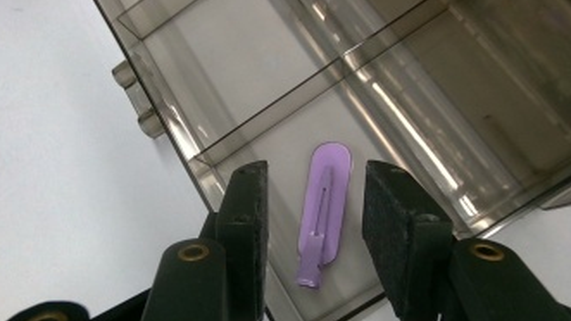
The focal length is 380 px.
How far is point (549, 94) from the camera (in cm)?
12.4
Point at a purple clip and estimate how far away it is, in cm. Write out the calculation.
Position in the image: (325, 201)
Endpoints: (311, 287), (334, 144)
Span in the image = sqrt((334 - 311)^2 + (287 - 144)^2) = 145 px
True span ≈ 5.3 cm
Distance from the camera = focal length * true span / span in the image = 380 * 5.3 / 145 = 13.9 cm
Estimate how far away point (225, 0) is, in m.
0.166
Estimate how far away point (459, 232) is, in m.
0.131
